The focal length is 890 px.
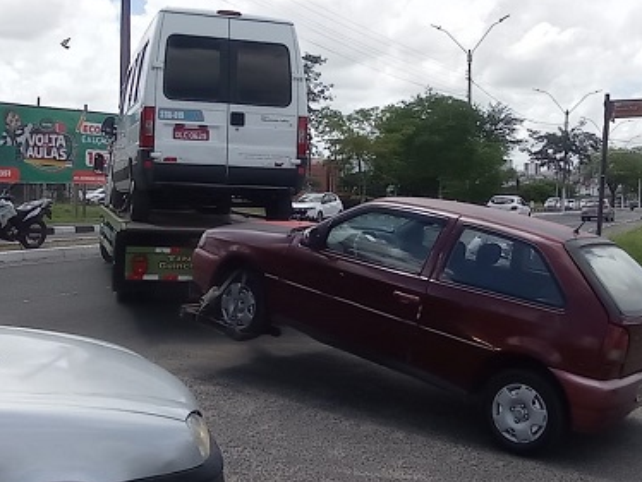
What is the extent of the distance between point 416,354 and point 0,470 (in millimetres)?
3543

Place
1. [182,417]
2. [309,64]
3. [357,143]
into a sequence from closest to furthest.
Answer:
[182,417] → [357,143] → [309,64]

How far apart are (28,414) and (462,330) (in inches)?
132

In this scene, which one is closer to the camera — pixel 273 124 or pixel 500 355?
pixel 500 355

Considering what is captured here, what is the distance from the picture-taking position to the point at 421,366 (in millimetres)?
6021

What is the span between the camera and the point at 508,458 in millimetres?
5511

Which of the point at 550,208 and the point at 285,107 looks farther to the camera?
the point at 550,208

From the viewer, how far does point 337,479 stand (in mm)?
4931

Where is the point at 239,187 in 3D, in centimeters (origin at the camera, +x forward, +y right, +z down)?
(981, -90, -59)

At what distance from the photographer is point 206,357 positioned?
7768mm

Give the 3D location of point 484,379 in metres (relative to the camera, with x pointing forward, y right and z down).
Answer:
(5.80, 1.07, 0.90)

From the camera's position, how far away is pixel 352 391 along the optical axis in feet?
22.6

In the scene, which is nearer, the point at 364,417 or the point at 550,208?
the point at 364,417

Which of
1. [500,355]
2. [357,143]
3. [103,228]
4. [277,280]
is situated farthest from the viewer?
[357,143]

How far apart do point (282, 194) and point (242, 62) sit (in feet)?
5.16

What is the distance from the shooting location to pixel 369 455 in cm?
539

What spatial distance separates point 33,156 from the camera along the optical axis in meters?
28.7

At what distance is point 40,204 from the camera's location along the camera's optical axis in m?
16.8

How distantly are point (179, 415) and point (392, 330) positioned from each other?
293 centimetres

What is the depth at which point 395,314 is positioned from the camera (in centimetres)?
613

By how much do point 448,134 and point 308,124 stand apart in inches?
1441

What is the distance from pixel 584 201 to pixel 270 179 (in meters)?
63.2

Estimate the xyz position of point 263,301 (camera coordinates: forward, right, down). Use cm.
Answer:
(699, -45, 47)
